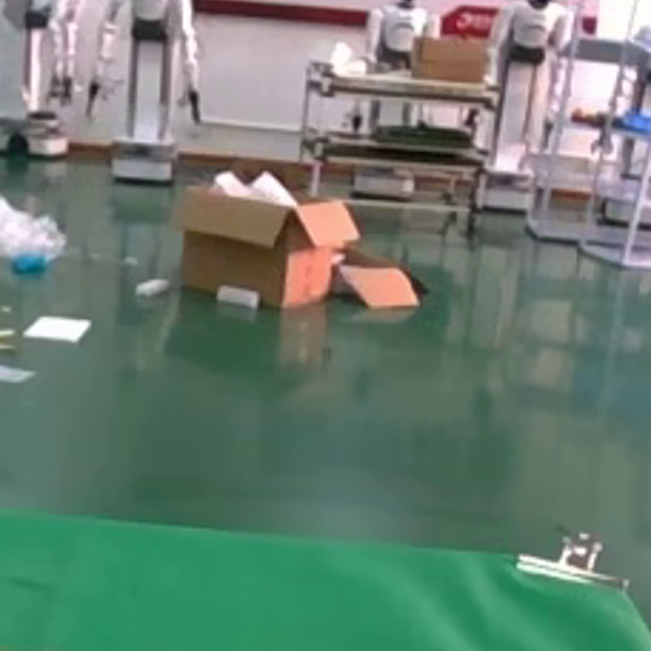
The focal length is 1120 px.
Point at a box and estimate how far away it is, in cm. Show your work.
Position in the image: (244, 244)
Opposite edges: (183, 243), (331, 256)
Size in pixels = sqrt((331 - 183)^2 + (256 - 243)^2) = 149 px
Physical size ≈ 60.4 cm
Distance = focal length * physical size / size in pixels = 1120 * 60.4 / 149 = 454.0 cm
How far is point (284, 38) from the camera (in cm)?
651.8
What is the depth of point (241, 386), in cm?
351.7
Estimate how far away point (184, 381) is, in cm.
352.7
